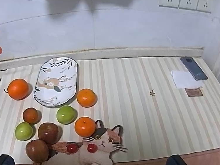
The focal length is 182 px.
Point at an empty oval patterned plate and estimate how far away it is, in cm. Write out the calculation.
Location: (57, 81)
Opposite edges: (36, 81), (77, 83)
Size in the image = √((77 - 36)² + (83 - 81)²) = 41 px
Real size ≈ 16.5 cm
Distance = focal length · real size / size in the image = 182 · 16.5 / 41 = 73.2 cm
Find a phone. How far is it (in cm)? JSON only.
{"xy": [193, 72], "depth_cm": 70.5}
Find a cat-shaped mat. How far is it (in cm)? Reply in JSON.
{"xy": [88, 154], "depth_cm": 51.4}
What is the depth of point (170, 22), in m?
0.66
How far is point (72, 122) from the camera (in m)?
0.59
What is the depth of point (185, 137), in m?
0.52
